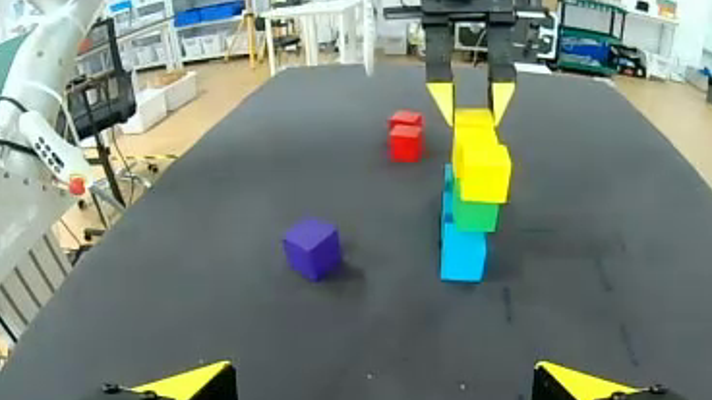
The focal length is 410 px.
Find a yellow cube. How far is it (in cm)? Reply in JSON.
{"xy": [484, 176], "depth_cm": 25.6}
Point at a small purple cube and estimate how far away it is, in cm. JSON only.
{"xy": [312, 240], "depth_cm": 28.4}
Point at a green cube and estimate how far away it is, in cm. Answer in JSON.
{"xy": [474, 215], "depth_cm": 27.1}
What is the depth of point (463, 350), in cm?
24.3
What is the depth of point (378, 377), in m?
0.228
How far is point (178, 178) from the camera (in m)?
0.425
